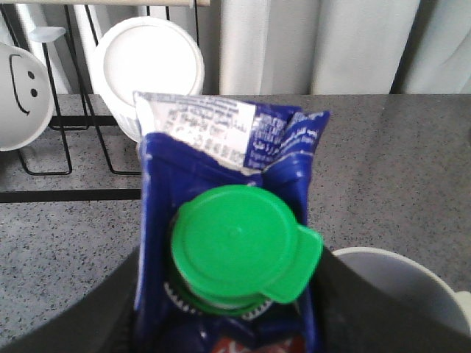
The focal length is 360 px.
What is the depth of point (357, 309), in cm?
7.1
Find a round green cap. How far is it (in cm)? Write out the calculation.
Position in the image: (239, 251)
Edge pixels: (171, 251), (321, 251)
Apparent span = 321 - 171 = 150 px
True span ≈ 3.3 cm
Distance = focal length * true span / apparent span = 360 * 3.3 / 150 = 7.9 cm
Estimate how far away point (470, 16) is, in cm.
45.3
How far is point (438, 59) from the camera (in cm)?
49.7
